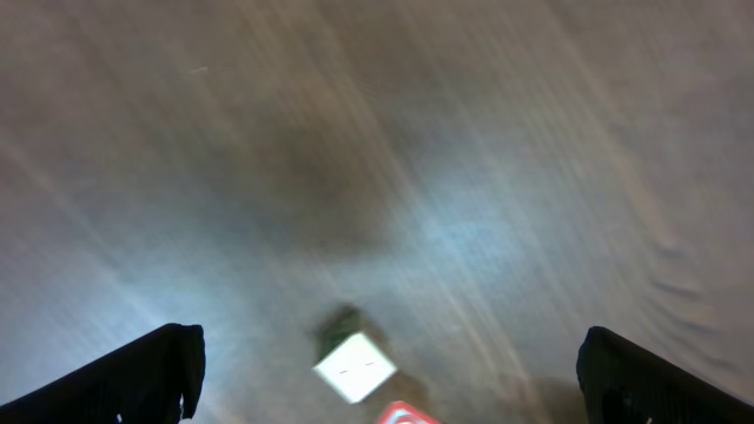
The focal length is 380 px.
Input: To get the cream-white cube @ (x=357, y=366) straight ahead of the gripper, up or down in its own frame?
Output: down
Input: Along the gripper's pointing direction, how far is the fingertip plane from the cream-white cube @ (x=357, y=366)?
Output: 0.072 metres
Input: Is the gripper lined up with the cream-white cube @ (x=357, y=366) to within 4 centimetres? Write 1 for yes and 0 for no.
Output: 0
